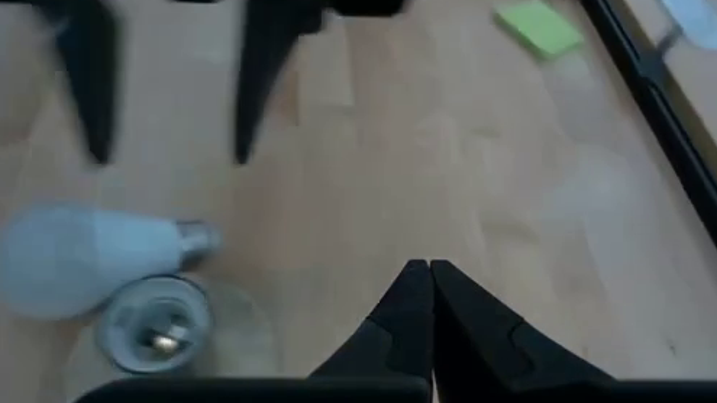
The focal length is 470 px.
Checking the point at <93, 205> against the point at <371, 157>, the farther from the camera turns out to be the point at <371, 157>.
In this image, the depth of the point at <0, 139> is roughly three hundred four millimetres.
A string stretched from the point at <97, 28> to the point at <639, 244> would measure three hundred eighty-one millimetres.
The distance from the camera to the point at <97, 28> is one hundred fifty-eight millimetres.
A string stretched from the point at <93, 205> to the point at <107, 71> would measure one hundred fifty-nine millimetres.
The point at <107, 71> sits one hundred sixty millimetres from the camera.
